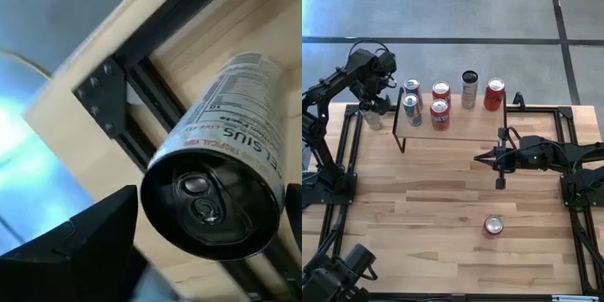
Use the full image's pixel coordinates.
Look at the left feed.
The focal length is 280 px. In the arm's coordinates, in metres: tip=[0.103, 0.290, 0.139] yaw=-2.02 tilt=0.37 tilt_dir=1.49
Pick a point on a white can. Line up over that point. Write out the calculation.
White can: pixel (226, 156)
Spot straight below the gripper: (214, 198)
Error right in the picture: about 0.004 m
Error up in the picture: about 0.023 m
Picture right, in the arm's axes = (cos(yaw), sin(yaw)) = (cos(-2.02), sin(-2.02)) = (-0.434, -0.901)
Picture up, in the arm's axes = (-sin(yaw), cos(yaw)) = (0.901, -0.434)
Move = error right * picture right + error up * picture up = 0.004 * (-0.434, -0.901) + 0.023 * (0.901, -0.434) = (0.019, -0.014) m
Goal = tip + move = (0.103, 0.290) + (0.019, -0.014) = (0.122, 0.276) m
Distance to move = sqrt(0.019^2 + (-0.014)^2) = 0.024 m
Lined up before the move (within 0.02 m)? 0.024 >= 0.02, so no
